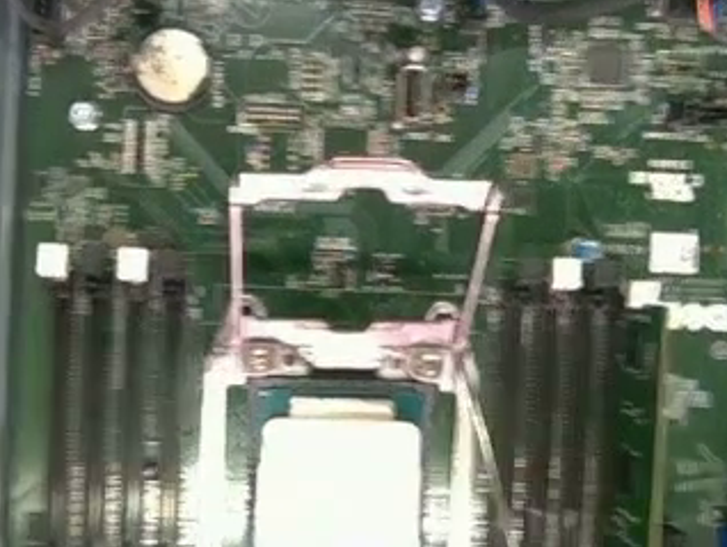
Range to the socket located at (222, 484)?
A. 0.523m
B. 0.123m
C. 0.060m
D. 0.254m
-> D
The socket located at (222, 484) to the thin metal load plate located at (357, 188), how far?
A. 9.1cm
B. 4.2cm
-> A
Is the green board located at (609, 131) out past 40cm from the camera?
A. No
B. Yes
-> A
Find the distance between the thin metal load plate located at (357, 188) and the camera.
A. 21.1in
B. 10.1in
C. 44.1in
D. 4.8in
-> B
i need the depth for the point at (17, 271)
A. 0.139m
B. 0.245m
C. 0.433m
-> B
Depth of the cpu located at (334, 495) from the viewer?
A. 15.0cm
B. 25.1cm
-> B
